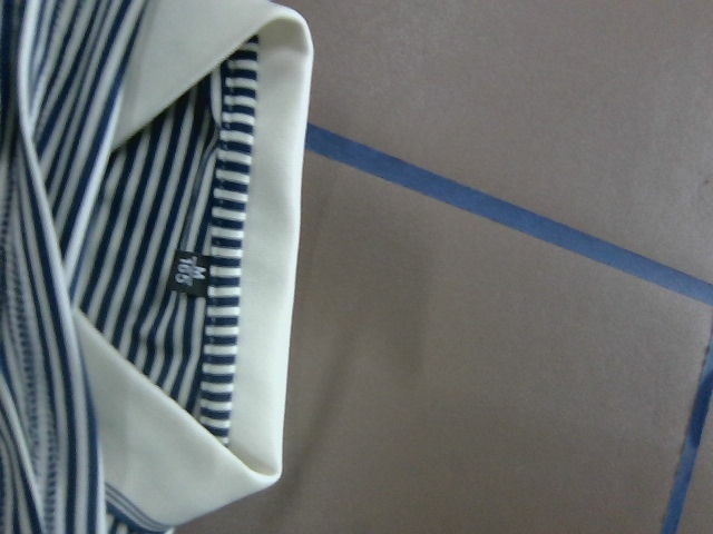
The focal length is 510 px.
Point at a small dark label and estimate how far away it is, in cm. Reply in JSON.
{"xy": [192, 267], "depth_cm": 17.5}
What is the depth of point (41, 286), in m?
0.159
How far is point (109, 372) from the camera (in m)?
0.171
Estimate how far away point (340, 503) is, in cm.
20.5
